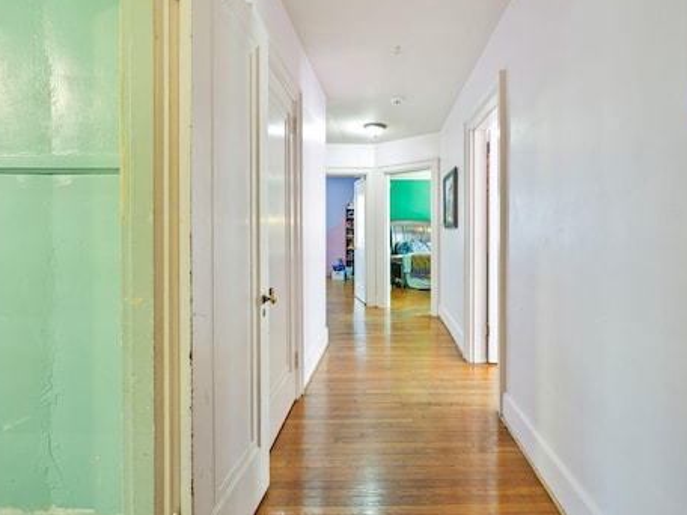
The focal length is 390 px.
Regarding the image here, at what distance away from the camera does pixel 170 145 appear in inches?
44.9

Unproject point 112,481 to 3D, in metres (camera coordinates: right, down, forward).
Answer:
(-0.75, 0.74, 1.45)

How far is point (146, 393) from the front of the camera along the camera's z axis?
1179 mm

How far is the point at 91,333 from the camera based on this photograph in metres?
1.41

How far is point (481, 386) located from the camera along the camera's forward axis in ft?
9.48

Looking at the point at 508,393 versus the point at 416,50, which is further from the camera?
the point at 416,50

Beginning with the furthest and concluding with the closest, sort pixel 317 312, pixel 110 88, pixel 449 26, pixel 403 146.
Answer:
pixel 403 146 → pixel 317 312 → pixel 449 26 → pixel 110 88

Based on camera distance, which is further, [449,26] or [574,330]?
[449,26]

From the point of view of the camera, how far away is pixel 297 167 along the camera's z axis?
271cm

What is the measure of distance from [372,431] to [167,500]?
1.34 metres

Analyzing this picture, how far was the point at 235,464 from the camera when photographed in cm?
156

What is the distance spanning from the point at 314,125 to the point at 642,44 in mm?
2644

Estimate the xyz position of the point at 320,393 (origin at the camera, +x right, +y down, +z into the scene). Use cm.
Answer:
(-14, 96, 288)

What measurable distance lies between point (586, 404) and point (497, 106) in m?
1.86

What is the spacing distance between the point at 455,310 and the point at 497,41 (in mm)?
2692

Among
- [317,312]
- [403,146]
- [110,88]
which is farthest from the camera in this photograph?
[403,146]

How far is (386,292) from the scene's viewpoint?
227 inches

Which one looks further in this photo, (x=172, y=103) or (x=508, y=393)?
(x=508, y=393)

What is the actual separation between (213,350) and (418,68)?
2777 mm

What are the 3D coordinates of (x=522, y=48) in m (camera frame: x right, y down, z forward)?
(0.99, -1.15, 1.97)

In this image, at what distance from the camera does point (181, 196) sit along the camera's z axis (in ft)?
3.77

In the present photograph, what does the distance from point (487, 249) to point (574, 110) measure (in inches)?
82.7

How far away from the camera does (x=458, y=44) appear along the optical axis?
2.66m
